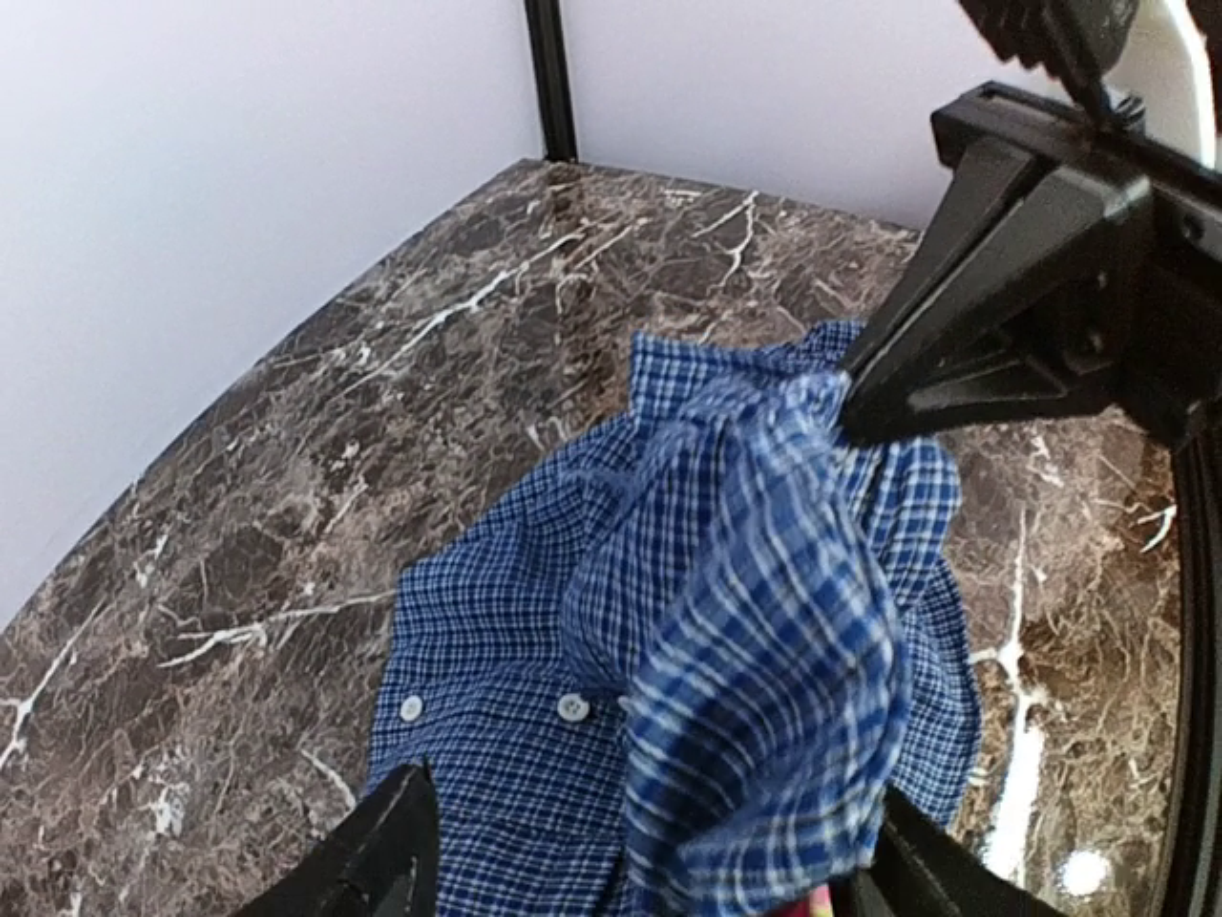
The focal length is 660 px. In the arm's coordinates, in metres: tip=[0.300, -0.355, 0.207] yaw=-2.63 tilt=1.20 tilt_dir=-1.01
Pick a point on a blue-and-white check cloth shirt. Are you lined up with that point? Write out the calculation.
Blue-and-white check cloth shirt: pixel (787, 621)
Spot straight below the gripper: (665, 905)
Error right in the picture ≈ 0.028 m
Error up in the picture ≈ 0.023 m
Picture right, in the arm's axes = (cos(yaw), sin(yaw)) = (cos(-2.63), sin(-2.63)) = (-0.872, -0.490)
Picture up, in the arm's axes = (-sin(yaw), cos(yaw)) = (0.490, -0.872)
Move = error right * picture right + error up * picture up = 0.028 * (-0.872, -0.490) + 0.023 * (0.490, -0.872) = (-0.013, -0.034) m
Target = tip + move = (0.300, -0.355) + (-0.013, -0.034) = (0.287, -0.389) m
Distance to move = sqrt((-0.013)^2 + (-0.034)^2) = 0.036 m
Lined up (within 0.02 m)? 0.036 >= 0.02, so no
